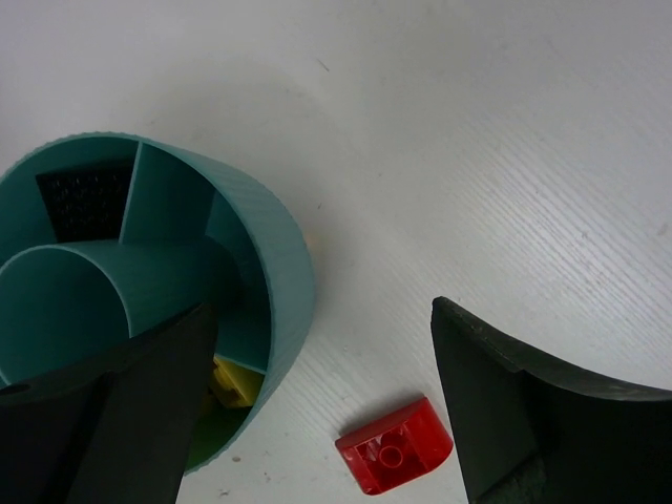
Can you measure the surface at x=356, y=339 to the surface at x=468, y=182?
4.4 inches

Find the distance between the surface at x=356, y=339 and the camera.
9.8 inches

Report the depth value at the surface at x=509, y=277.
9.0 inches

How far into the scene is the surface at x=547, y=481, counting from the camera?
2.7 inches

